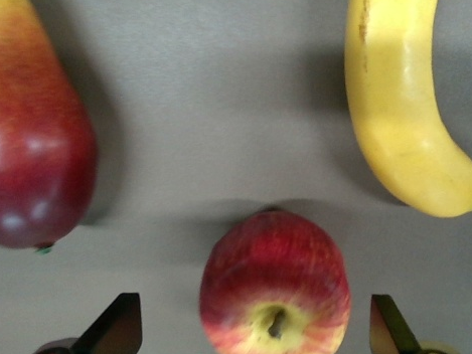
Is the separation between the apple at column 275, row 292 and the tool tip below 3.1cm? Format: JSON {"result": true}
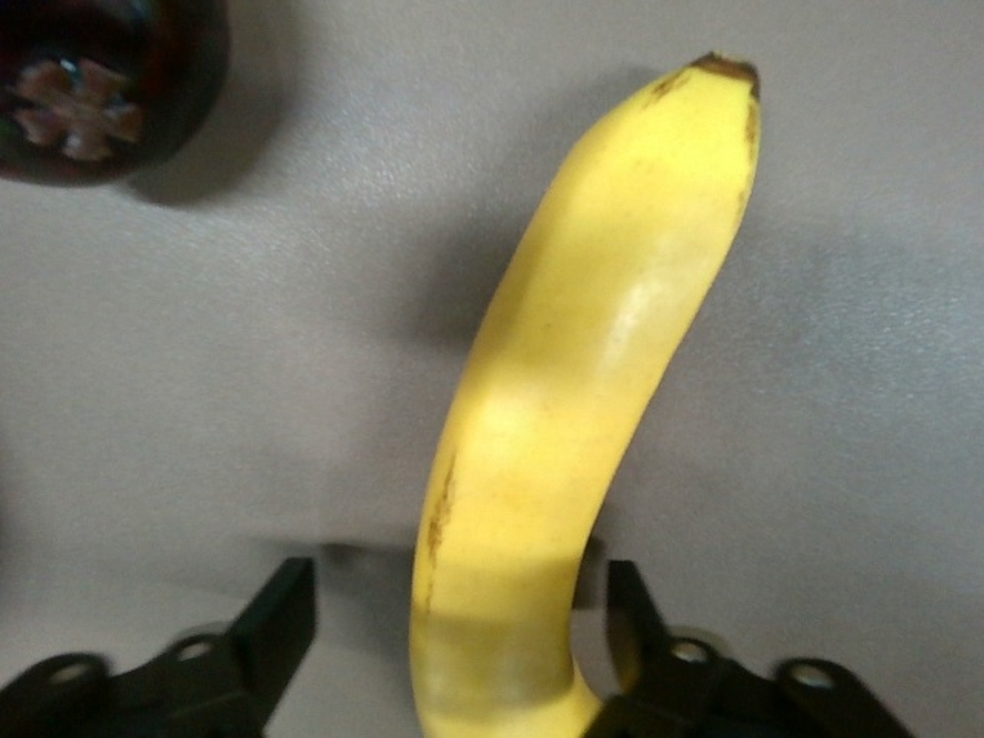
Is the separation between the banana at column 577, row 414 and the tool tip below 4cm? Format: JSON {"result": false}
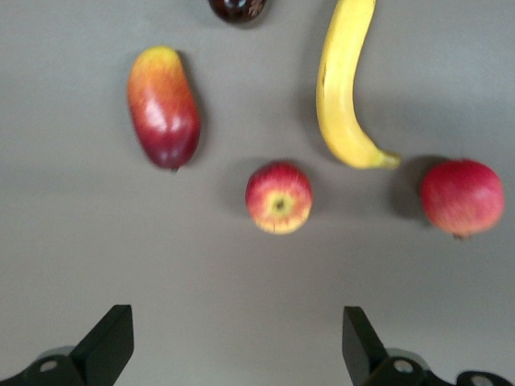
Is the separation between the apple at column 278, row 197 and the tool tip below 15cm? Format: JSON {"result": false}
